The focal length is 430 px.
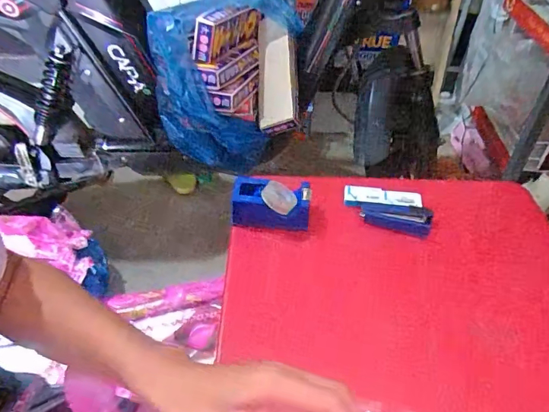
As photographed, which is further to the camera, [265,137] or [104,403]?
[265,137]

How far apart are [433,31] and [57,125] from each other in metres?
1.679

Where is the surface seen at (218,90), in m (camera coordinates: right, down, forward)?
(-0.114, -0.235, 0.883)

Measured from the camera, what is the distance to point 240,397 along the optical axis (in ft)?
0.970

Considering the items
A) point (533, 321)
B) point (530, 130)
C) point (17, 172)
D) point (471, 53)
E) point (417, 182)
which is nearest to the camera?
point (533, 321)

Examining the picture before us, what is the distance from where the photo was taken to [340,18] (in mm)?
1066

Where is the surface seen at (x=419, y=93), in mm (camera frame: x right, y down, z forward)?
(365, -285, 1090)

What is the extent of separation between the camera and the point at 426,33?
6.575 feet

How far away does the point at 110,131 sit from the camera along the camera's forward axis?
1019 mm

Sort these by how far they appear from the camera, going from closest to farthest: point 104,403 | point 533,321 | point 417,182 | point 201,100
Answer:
1. point 104,403
2. point 533,321
3. point 417,182
4. point 201,100

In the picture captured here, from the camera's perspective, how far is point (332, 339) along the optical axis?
55.5 cm

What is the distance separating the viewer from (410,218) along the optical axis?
0.580m

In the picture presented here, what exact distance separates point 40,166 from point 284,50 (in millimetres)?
638

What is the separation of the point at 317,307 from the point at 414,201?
7.86 inches

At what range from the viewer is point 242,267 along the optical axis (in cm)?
57.7

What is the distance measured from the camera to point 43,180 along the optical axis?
103.6 cm

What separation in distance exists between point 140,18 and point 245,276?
635 millimetres

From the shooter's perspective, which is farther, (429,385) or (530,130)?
(530,130)

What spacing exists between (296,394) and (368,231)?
31.6 centimetres

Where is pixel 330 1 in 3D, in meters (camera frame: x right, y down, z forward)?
(0.137, -0.501, 1.060)

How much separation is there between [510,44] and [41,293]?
1.342m

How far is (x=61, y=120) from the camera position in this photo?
1.002 m

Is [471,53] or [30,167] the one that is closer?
[30,167]
